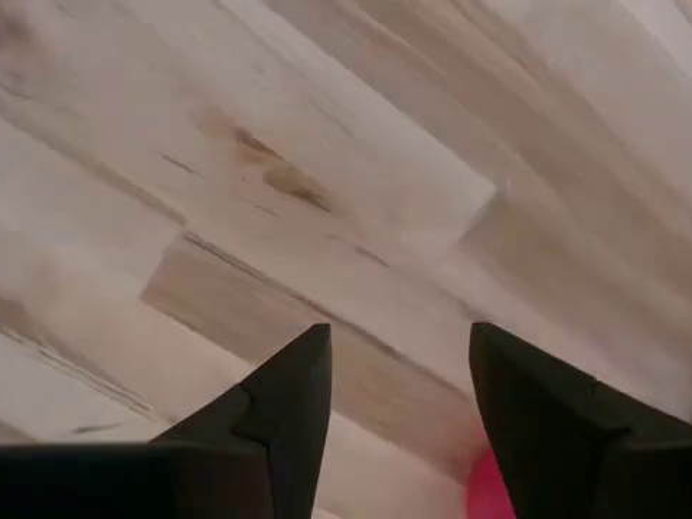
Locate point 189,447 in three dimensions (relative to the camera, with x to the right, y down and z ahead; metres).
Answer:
(-0.012, 0.015, 0.037)

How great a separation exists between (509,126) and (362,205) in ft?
0.238

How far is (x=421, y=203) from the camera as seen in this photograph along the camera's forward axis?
0.210 meters

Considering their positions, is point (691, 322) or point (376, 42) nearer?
point (376, 42)

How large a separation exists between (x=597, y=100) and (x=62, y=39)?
0.221m

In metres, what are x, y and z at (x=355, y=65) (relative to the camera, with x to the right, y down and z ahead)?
(0.004, -0.079, 0.193)

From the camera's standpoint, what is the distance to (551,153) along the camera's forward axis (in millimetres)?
207

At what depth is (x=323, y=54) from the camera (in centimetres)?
19.1

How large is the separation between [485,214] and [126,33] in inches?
6.54

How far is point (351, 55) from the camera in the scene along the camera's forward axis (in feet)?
0.629

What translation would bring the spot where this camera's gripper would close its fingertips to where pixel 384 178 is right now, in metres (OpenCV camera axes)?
(0.003, -0.055, 0.097)

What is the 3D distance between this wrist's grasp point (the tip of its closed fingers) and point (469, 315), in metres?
0.126

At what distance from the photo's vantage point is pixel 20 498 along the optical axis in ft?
0.121

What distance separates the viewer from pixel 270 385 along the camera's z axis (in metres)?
0.074

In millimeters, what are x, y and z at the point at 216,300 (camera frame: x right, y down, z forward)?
(-59, 19, 216)

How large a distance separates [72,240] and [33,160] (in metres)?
0.035

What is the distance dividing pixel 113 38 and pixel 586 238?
0.221 meters

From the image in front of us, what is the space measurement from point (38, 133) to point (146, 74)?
51 millimetres

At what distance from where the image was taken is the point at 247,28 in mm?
187

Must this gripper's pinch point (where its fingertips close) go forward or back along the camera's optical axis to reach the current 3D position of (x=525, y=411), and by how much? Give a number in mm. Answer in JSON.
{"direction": "back", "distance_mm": 31}

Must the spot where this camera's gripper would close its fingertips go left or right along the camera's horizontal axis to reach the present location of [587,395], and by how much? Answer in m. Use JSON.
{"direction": "right", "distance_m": 0.022}

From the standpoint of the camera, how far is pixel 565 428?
0.066 m

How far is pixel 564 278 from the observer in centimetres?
22.3
